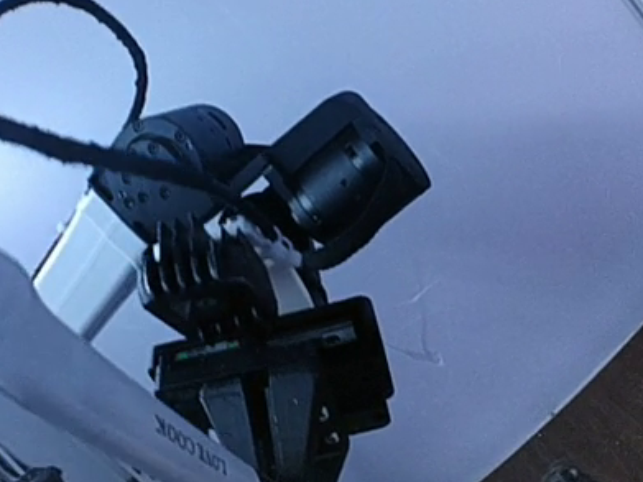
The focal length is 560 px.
1. If I'm looking through this camera, how far away is pixel (18, 352)?
83 millimeters
2. If I'm looking through this camera, how far away is pixel (201, 273)?
157 millimeters
3. If I'm looking through this camera, how far away is pixel (137, 390)?
114 millimeters
4. If I'm looking through this camera, how far away is pixel (295, 367)?
210 millimeters
5. If I'm looking through this camera, how far away is pixel (563, 186)?
629 millimeters
